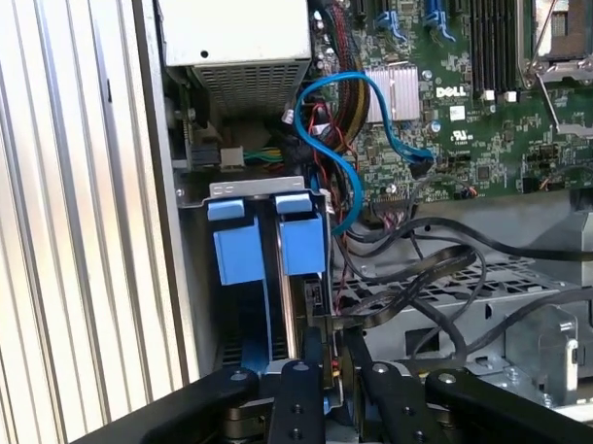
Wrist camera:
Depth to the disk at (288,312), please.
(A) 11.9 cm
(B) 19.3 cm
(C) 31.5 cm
B
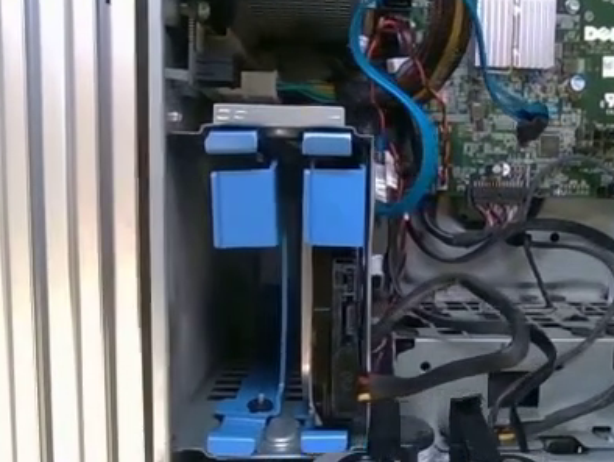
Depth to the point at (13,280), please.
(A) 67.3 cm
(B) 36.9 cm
B
